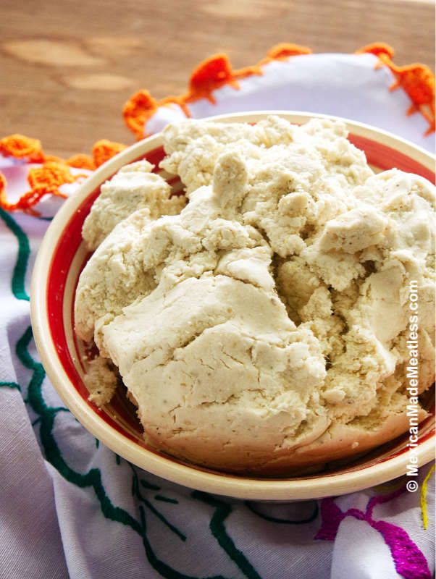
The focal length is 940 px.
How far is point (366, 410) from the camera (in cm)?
41.9
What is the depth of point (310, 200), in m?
0.425
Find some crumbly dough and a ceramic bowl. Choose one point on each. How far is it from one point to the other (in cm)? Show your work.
Crumbly dough: pixel (263, 295), depth ~ 41.0 cm
Ceramic bowl: pixel (121, 412), depth ~ 45.0 cm
Difference across the image ~ 8.7 cm
Depth difference = 45.0 - 41.0 = 4.0 cm
Total distance = sqrt(difference across the image**2 + depth difference**2) = sqrt(8.7**2 + 4.0**2) = 9.6 cm
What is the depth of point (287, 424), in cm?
40.1
